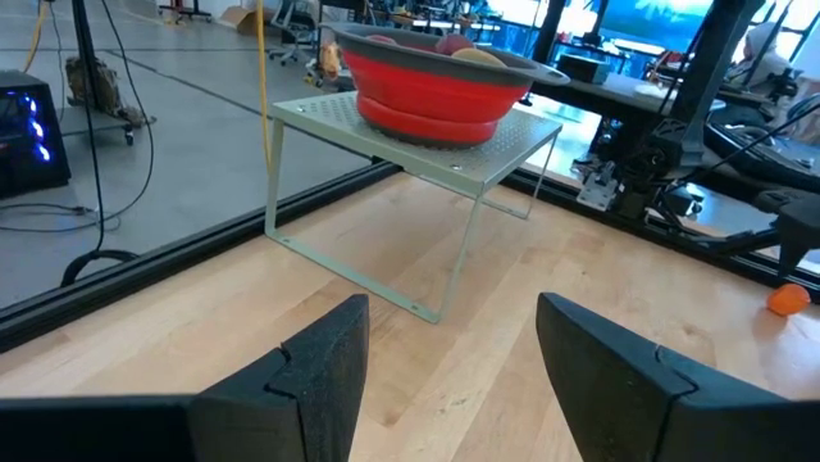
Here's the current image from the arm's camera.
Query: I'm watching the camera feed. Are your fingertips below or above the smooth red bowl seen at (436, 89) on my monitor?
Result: Below.
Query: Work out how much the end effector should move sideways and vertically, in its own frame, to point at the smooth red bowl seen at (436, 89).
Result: Right: 0.01 meters, then up: 0.05 meters.
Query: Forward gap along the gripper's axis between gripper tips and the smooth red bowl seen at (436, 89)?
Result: 0.25 meters.
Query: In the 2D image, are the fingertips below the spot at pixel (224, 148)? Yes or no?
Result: Yes.
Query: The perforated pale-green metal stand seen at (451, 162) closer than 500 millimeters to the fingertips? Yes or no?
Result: Yes.
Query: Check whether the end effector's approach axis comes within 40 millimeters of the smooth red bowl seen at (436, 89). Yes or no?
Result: No.
